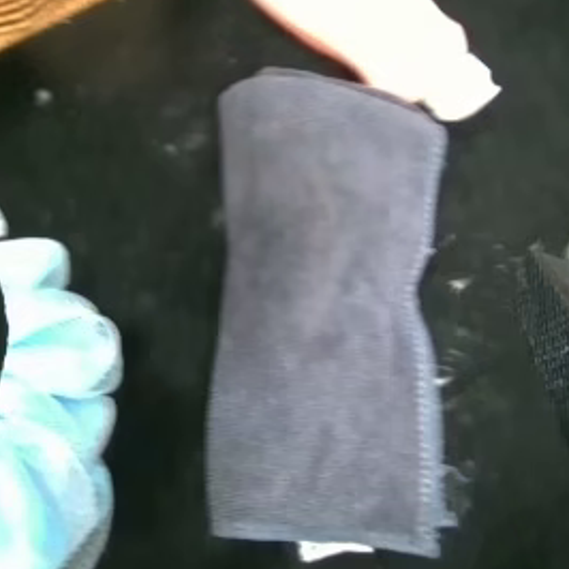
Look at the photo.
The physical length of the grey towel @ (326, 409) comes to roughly 17.2 cm.
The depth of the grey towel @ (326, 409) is 25.2 cm.
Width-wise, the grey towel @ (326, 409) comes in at 7.8 cm.
